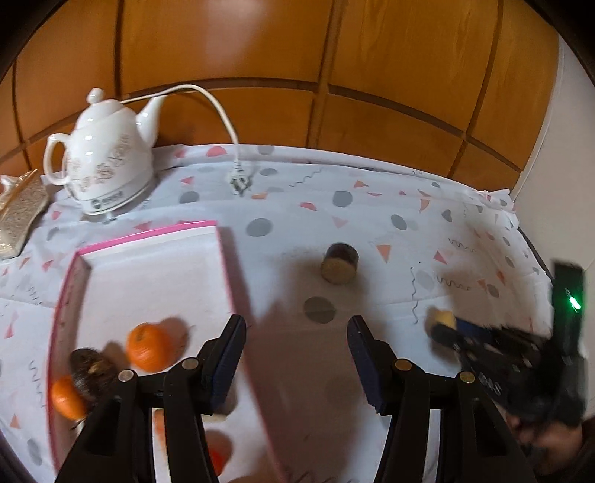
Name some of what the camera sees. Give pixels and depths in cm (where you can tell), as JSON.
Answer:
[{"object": "white teapot", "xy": [106, 160]}, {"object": "plug", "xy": [238, 182], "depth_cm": 31.7}]

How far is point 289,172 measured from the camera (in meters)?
0.38

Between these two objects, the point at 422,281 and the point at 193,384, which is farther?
the point at 422,281

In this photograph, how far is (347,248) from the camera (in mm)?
234

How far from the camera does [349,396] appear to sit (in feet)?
0.51

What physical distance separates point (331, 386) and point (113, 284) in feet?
0.78

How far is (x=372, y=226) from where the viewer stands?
12.43 inches

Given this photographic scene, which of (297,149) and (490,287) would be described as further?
(297,149)

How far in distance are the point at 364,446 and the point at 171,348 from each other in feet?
0.54

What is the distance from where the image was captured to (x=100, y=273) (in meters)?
0.19

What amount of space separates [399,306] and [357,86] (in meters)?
0.38

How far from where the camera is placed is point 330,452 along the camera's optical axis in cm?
12.2

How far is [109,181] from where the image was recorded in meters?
0.22

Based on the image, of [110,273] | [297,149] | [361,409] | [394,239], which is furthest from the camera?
[297,149]

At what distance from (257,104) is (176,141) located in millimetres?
167

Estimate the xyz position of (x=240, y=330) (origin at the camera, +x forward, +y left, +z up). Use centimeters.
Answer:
(11.0, 2.8, -3.7)

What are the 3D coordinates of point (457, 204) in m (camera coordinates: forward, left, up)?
(0.379, -0.337, 0.113)

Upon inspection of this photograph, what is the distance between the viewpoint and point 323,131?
0.39 meters
